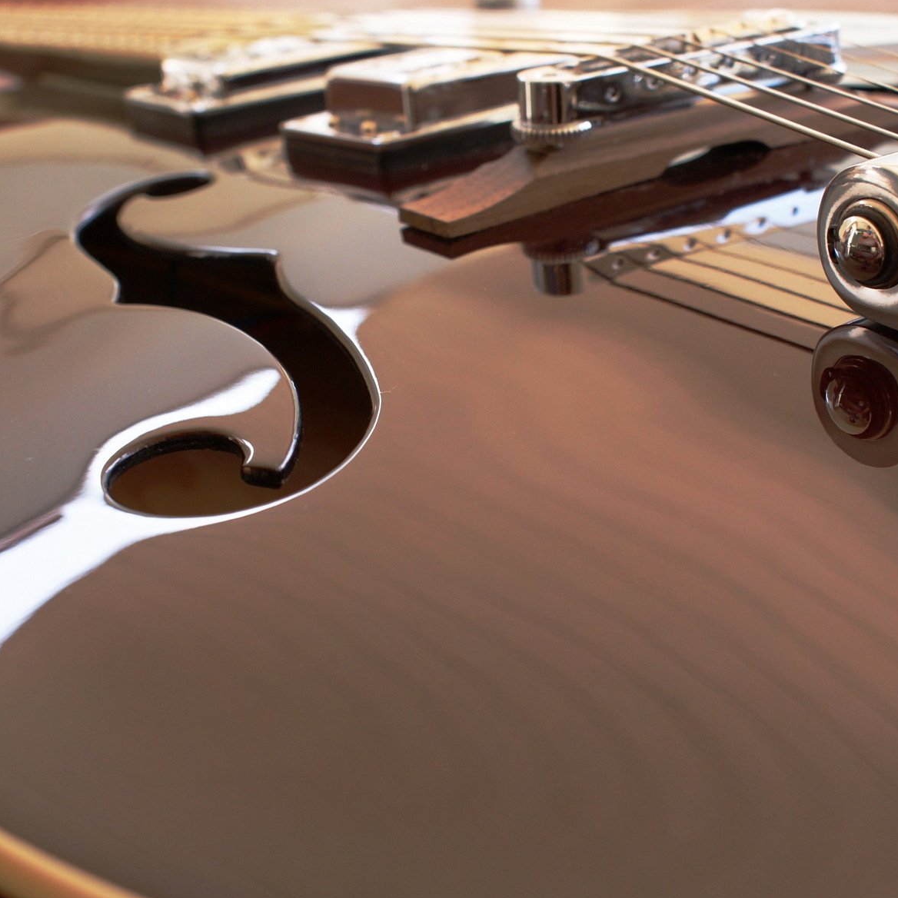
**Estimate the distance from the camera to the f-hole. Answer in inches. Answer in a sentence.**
The camera's distance to the f-hole comes out to 14.2 inches.

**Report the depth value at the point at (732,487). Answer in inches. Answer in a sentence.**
In this image, the depth of the point at (732,487) is roughly 10.2 inches.

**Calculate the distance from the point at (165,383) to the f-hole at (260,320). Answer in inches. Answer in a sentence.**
The distance of the point at (165,383) from the f-hole at (260,320) is about 2.6 inches.

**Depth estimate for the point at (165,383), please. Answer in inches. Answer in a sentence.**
Looking through the camera, the point at (165,383) is about 11.7 inches away.

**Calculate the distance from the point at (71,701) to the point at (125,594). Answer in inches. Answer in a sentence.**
The Euclidean distance from the point at (71,701) to the point at (125,594) measures 0.9 inches.

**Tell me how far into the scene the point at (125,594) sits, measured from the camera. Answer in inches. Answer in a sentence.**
Measured from the camera, the point at (125,594) is 9.7 inches away.

